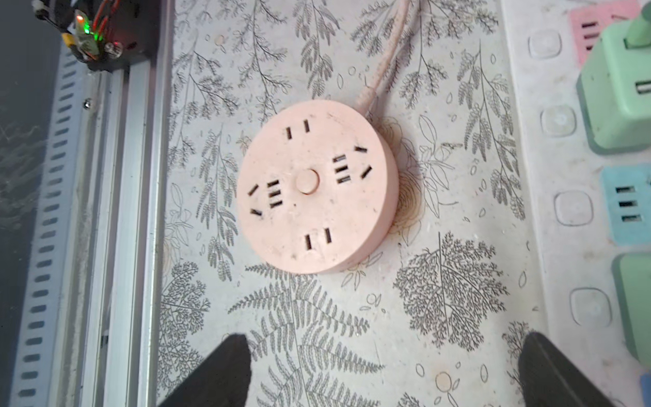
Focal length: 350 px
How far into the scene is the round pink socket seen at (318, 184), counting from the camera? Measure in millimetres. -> Its depth is about 212 mm.
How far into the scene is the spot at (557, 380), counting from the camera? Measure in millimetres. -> Its depth is about 73 mm.
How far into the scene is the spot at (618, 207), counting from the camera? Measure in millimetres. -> Its depth is about 144 mm.
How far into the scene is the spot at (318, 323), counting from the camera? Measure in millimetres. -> Its depth is about 233 mm.
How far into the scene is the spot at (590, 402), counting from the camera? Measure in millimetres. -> Its depth is about 66 mm.
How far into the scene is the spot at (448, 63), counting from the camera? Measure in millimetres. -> Its depth is about 216 mm.
